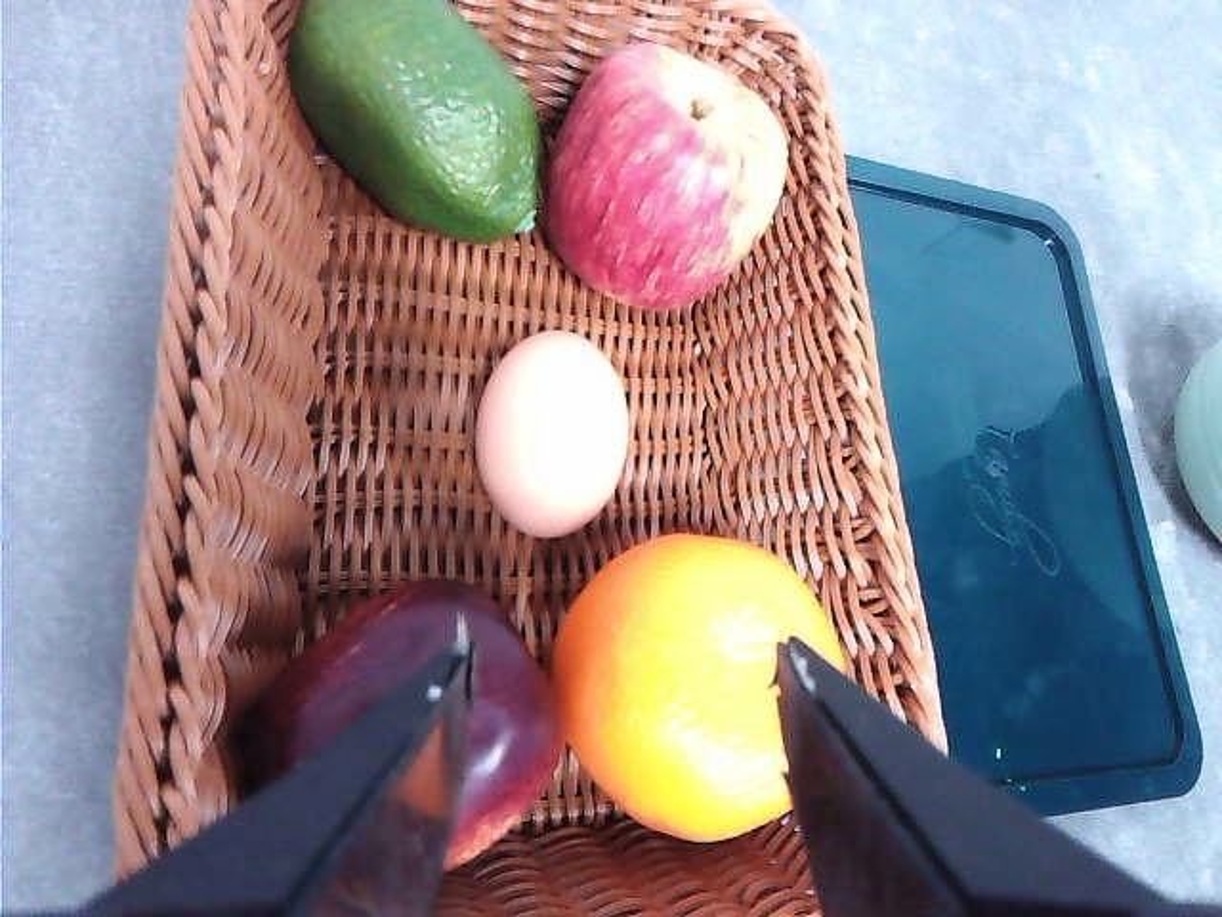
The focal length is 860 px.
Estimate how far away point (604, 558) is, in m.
0.274
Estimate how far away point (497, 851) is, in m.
0.228
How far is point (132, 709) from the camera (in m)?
0.166
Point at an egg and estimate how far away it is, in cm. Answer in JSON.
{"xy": [554, 405], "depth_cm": 23.9}
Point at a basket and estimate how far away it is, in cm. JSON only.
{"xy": [333, 335], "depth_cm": 25.9}
